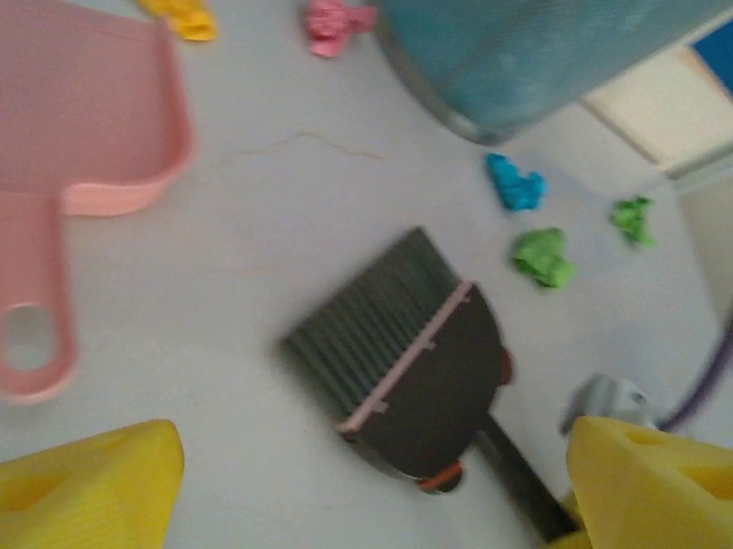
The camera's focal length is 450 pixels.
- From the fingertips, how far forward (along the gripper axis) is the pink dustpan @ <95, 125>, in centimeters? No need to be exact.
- Measured along the approach axis, the fingertips are short of the pink dustpan @ <95, 125> by 15 centimeters.
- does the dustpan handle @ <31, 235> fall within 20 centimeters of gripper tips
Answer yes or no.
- yes
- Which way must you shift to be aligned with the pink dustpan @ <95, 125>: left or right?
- Aligning the TCP with the pink dustpan @ <95, 125> requires a shift to the left.
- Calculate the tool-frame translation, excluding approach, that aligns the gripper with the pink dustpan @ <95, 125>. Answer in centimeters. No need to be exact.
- The alignment correction needed for the pink dustpan @ <95, 125> in the gripper's own frame is 13 centimeters left and 4 centimeters up.
